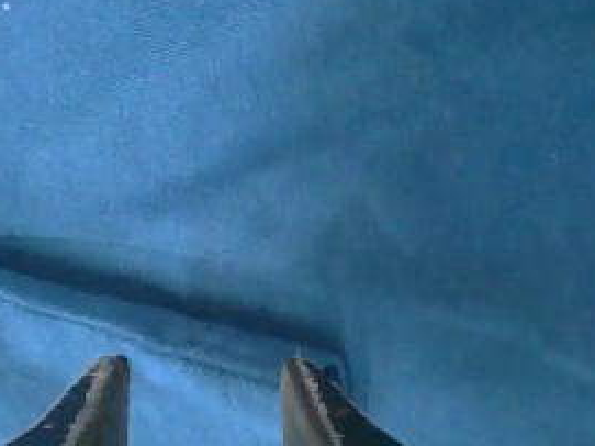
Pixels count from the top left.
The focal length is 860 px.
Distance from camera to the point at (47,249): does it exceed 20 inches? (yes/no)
No.

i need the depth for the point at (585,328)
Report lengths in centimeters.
Close to 14.9 centimeters.

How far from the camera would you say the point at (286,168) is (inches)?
Around 6.4 inches.

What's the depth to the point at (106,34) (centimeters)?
Estimated at 17.0 centimeters.

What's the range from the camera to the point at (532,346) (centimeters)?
Looks like 15.4 centimeters.

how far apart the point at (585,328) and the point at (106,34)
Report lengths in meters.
Roughly 0.105 meters.

